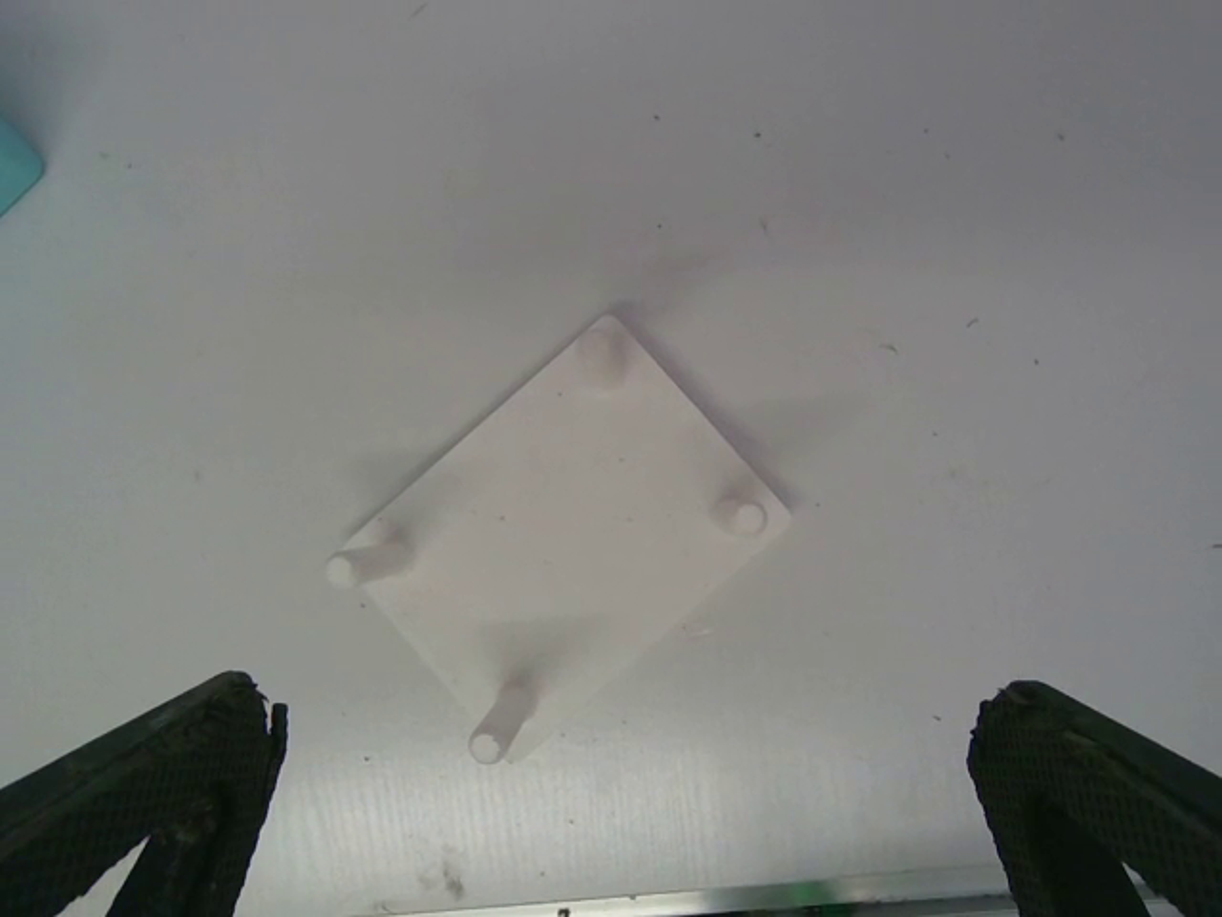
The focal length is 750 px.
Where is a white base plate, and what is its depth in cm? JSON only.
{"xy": [566, 539], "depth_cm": 31.9}
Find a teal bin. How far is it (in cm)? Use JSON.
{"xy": [14, 180], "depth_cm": 34.1}
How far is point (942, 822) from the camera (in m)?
0.314
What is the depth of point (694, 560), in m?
0.317
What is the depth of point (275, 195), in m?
0.344
